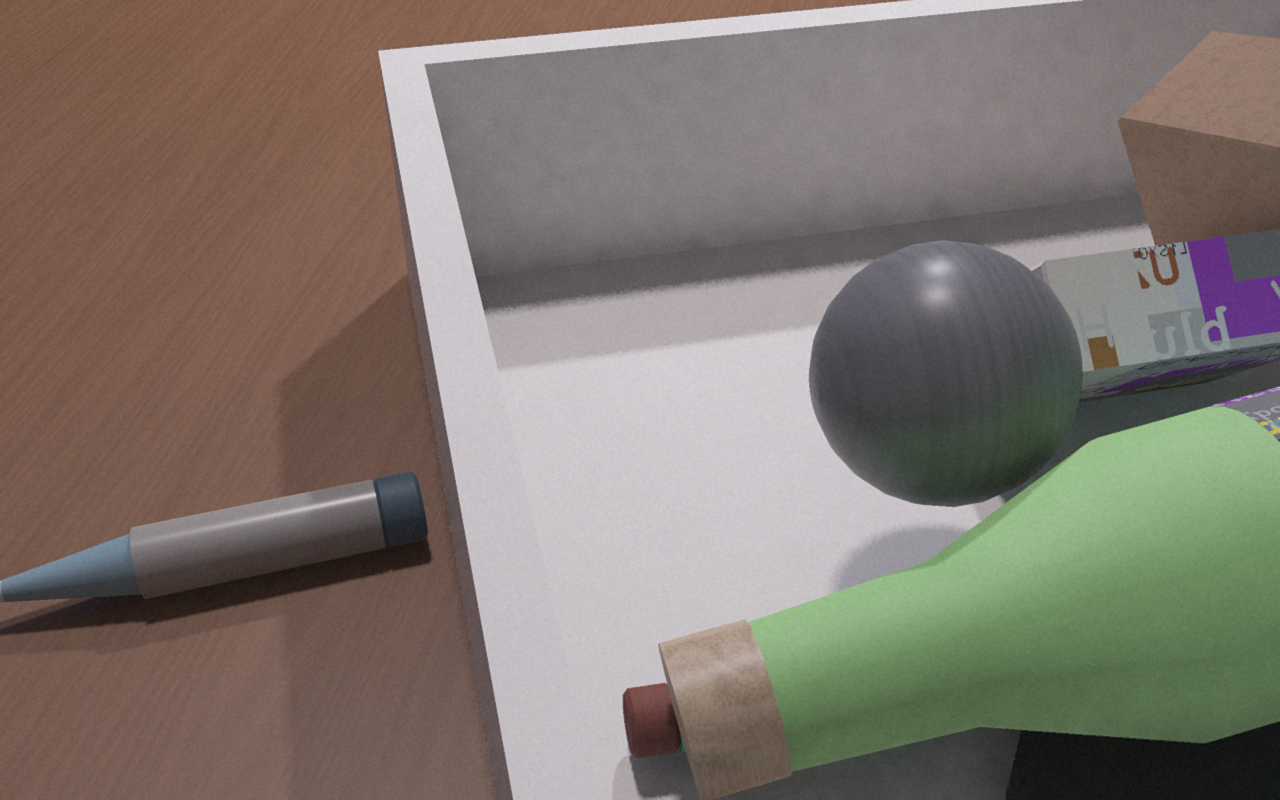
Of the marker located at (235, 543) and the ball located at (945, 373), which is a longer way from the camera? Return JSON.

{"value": "marker"}

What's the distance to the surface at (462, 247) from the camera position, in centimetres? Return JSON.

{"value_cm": 29.3}

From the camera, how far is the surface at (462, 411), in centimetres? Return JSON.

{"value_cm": 24.8}

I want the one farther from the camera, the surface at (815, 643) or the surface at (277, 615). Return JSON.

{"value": "surface at (277, 615)"}

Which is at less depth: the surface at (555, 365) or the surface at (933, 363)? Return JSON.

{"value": "surface at (933, 363)"}

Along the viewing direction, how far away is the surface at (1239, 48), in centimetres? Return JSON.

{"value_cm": 34.3}

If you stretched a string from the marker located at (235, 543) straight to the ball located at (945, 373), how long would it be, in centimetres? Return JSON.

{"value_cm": 16.6}

